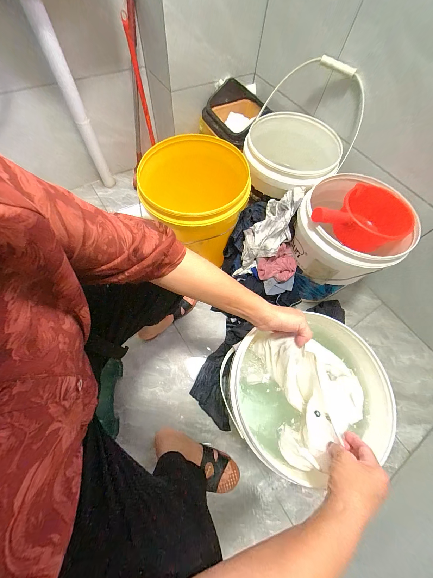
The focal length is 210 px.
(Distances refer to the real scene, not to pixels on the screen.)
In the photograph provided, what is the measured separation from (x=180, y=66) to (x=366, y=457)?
3.682 ft

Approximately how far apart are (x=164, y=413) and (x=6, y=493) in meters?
0.54

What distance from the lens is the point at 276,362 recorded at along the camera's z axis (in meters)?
0.42

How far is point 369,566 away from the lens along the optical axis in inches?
17.56

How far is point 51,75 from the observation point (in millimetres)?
637

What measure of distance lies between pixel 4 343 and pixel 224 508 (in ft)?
2.23

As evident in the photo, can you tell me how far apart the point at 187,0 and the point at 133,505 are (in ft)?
3.59

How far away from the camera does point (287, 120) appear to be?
0.68 metres

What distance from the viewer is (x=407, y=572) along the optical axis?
0.41m

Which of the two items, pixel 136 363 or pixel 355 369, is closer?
pixel 355 369

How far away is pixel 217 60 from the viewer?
76.3 centimetres

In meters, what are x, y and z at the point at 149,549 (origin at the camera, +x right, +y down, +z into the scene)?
(-0.085, 0.331, 0.269)

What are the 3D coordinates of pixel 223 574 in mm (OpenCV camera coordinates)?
(7, 274, 203)

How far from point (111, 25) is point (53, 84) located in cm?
24.3

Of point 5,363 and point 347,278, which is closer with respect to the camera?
point 5,363

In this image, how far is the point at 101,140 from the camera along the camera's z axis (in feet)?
2.81

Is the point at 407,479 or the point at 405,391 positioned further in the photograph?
the point at 405,391

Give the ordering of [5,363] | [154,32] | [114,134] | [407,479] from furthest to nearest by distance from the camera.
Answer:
[114,134]
[154,32]
[407,479]
[5,363]

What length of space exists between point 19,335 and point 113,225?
0.14 metres

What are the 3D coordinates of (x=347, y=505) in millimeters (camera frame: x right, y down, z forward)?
(153, 254, 248)

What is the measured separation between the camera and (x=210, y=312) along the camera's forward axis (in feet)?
2.55

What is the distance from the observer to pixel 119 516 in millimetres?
294

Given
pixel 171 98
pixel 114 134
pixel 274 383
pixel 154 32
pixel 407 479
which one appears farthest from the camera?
pixel 114 134
